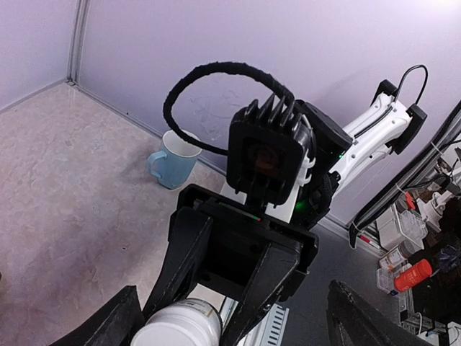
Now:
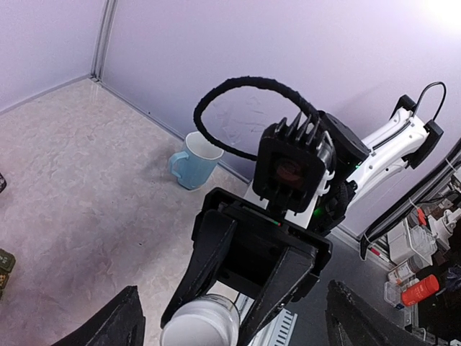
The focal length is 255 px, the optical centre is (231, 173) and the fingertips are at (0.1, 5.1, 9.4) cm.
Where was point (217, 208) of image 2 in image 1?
[192, 206]
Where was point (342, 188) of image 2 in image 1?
[325, 180]
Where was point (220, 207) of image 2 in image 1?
[195, 204]
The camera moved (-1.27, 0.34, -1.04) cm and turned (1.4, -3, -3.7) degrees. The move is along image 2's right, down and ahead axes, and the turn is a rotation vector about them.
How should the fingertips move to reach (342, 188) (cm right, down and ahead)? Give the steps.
In image 1: (325, 180)
Lens distortion: small
With the camera's turn undone = (325, 180) rotated by (-1.4, 3, 3.7) degrees = (340, 193)
Parallax in y = 193 − 188 = 5 px, too small to triangulate
Estimated depth ≈ 25.4 cm
Right of the camera ≈ 11.8 cm
Down from the camera ≈ 1.6 cm
Offset = (right, down, depth) − fingertips = (11.8, 1.6, 25.4) − (0.1, 5.1, 9.4) = (11.7, -3.5, 16.0) cm
Between the fingers? no
